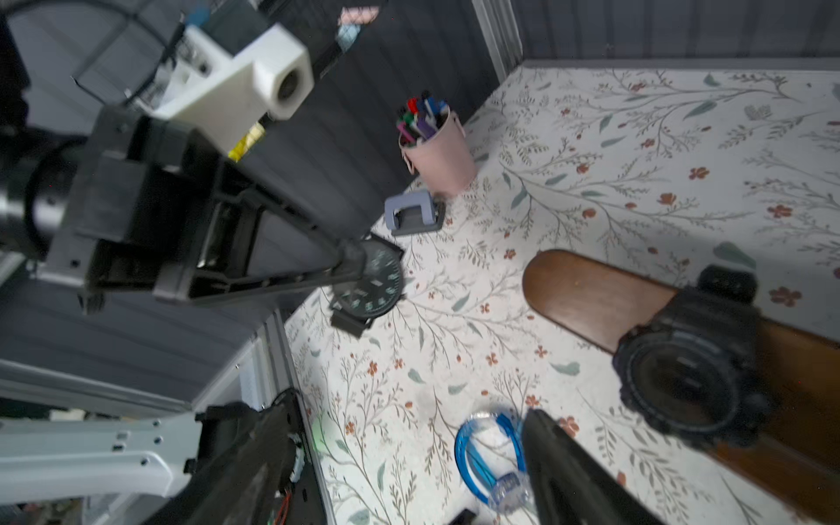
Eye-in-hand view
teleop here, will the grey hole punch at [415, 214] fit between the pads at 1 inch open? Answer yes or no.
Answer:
no
